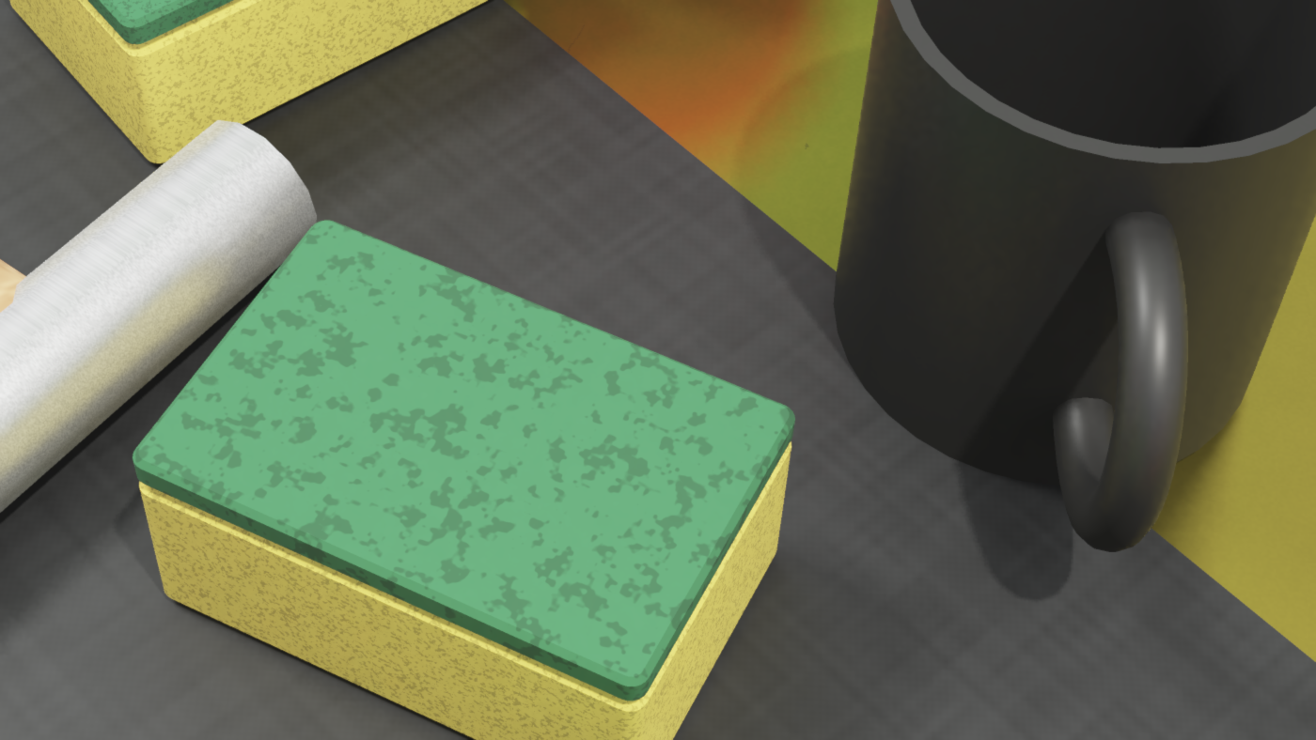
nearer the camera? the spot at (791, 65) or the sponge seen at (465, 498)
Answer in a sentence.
Comparing how far the spot at (791, 65) and the sponge seen at (465, 498) are from the camera, the nearer is the sponge seen at (465, 498).
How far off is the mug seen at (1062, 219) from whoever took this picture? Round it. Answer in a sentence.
The camera sees the mug seen at (1062, 219) at a depth of 35cm.
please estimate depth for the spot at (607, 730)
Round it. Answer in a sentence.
The picture puts the spot at (607, 730) at a depth of 34cm.
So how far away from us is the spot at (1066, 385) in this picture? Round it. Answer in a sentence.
Looking through the camera, the spot at (1066, 385) is about 38cm away.
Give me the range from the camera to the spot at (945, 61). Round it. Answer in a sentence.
The camera's distance to the spot at (945, 61) comes out to 34cm.
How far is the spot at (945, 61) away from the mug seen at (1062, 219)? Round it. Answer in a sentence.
The mug seen at (1062, 219) lies at a distance from the spot at (945, 61) of about 3cm.
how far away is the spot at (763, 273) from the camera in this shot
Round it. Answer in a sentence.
The depth of the spot at (763, 273) is 42cm.
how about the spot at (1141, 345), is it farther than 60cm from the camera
nope
